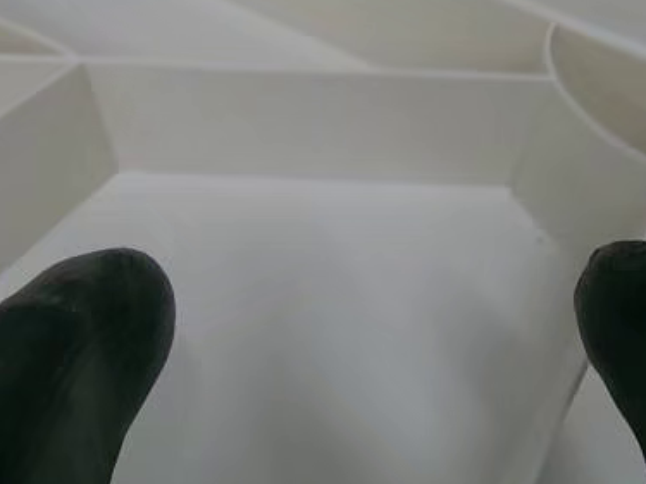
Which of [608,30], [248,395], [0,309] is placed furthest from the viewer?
[608,30]

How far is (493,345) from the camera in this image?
14.2 centimetres

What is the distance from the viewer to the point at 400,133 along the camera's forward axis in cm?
16.6

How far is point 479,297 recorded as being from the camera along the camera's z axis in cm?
15.1

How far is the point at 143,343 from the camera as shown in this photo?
0.09 metres

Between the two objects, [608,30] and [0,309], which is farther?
[608,30]

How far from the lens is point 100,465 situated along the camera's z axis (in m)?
0.08

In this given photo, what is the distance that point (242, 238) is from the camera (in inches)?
6.45

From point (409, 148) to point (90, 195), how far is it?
0.254 feet

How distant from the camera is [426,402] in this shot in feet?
0.43

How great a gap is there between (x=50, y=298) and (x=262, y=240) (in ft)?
0.30

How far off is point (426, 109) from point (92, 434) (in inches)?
4.49

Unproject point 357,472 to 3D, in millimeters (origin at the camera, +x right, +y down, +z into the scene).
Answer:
(6, 40, 123)

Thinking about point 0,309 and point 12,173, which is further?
point 12,173

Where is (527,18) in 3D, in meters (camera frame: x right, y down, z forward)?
(0.054, -0.059, 0.182)

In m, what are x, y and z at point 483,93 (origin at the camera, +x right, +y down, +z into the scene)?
(0.037, -0.034, 0.161)

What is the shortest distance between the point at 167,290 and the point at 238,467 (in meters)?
0.04

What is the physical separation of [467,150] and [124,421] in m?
0.11

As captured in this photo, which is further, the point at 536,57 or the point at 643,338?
the point at 536,57

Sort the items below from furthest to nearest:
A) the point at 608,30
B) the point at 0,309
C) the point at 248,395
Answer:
the point at 608,30 → the point at 248,395 → the point at 0,309

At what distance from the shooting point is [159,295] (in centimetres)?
9.6

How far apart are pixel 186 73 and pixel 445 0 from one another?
0.07 meters

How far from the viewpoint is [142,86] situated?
6.41 inches
